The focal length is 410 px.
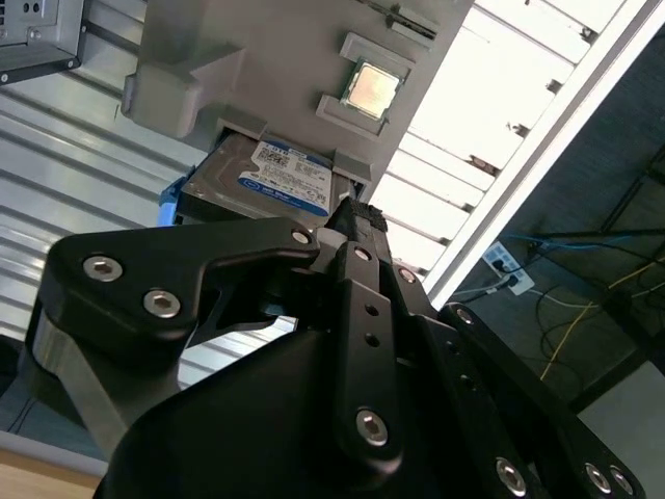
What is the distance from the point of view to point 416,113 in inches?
13.22

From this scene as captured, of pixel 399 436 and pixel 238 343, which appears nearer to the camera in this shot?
pixel 399 436

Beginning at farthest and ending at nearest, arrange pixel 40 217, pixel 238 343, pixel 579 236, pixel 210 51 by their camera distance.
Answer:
pixel 579 236 → pixel 238 343 → pixel 40 217 → pixel 210 51

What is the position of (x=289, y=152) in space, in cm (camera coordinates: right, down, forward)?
(-3.3, -7.3, 32.2)

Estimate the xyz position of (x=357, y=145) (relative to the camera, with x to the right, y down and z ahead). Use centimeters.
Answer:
(2.3, -8.5, 34.7)

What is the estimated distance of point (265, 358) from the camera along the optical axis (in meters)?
0.080

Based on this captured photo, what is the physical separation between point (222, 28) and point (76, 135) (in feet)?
0.544

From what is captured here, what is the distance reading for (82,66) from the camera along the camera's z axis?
0.329 meters

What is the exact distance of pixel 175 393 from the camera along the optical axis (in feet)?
0.239

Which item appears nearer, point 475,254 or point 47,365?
point 47,365

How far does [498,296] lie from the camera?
144.1cm

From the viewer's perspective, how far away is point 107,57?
12.81 inches

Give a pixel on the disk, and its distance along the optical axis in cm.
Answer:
(272, 179), 26.9 cm

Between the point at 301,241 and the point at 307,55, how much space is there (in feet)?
0.804

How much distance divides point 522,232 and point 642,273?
437 millimetres

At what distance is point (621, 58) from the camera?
1.028ft

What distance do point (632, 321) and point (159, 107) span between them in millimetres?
1493

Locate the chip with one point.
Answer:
[369,88]

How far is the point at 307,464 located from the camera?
63 millimetres
